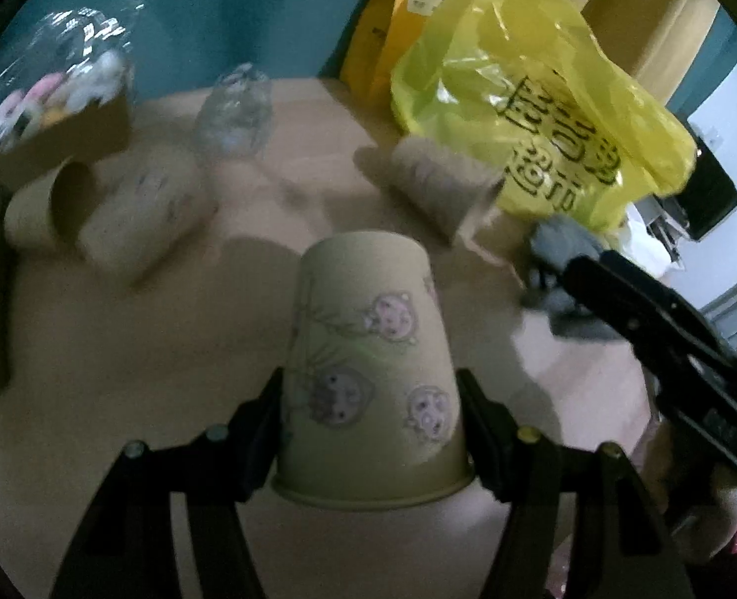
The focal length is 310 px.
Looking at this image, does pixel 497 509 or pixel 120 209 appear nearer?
pixel 120 209

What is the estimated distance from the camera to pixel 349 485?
6.4 centimetres

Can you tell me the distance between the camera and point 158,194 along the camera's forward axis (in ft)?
0.434

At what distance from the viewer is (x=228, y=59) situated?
263mm

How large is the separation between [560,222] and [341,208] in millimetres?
190

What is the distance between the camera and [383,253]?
0.311 feet

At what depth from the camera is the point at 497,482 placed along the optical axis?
0.208 ft

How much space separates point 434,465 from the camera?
69 mm

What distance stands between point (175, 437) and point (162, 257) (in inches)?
4.31

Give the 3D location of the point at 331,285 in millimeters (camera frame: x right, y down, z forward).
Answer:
(-11, -4, 90)

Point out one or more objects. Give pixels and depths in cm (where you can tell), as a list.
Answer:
- yellow plastic bag [504,86]: 21.3 cm
- clear plastic container [234,112]
- cardboard box [60,132]
- pale paper cup [368,365]: 7.8 cm

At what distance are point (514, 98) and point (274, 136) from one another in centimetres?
23.4

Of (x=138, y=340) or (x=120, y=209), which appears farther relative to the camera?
(x=138, y=340)

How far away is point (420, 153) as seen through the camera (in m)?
0.212

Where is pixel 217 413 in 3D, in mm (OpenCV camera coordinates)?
(-83, 62, 144)

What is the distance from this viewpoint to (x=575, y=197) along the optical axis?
0.256 metres

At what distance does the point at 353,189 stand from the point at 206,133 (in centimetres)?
14.7
